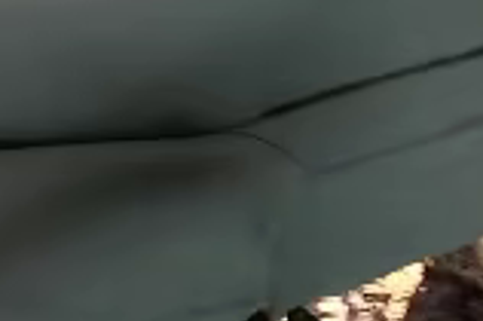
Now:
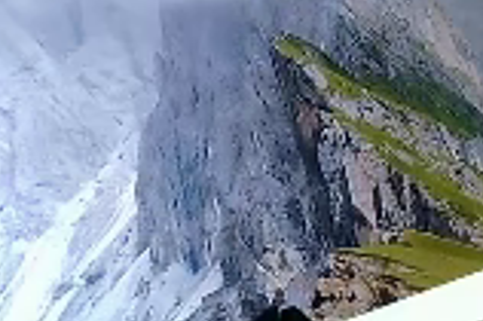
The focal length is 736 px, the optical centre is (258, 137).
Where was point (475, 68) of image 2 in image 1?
out of view
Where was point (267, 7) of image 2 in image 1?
out of view
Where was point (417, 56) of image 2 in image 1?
out of view
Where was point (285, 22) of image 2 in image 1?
out of view
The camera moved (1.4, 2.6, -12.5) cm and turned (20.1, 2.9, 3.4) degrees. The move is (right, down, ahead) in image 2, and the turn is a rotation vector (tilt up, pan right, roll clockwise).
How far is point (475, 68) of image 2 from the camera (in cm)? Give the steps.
Same point in image 1: out of view, so can't triangulate
Depth ~ 60.2 cm
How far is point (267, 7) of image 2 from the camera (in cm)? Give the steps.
Same point in image 1: out of view, so can't triangulate
Depth ~ 51.9 cm
